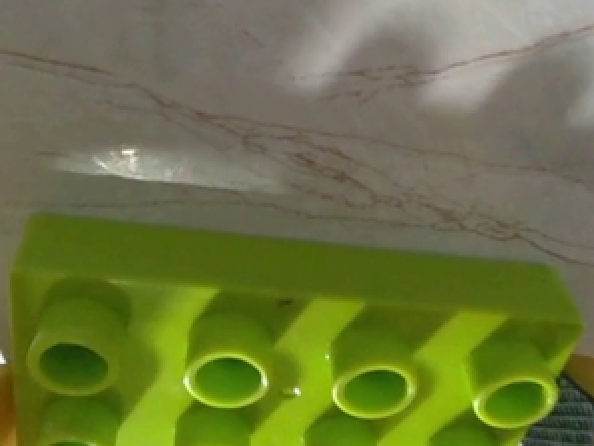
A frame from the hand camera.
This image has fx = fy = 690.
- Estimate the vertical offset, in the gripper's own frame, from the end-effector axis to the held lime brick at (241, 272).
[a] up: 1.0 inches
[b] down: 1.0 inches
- a
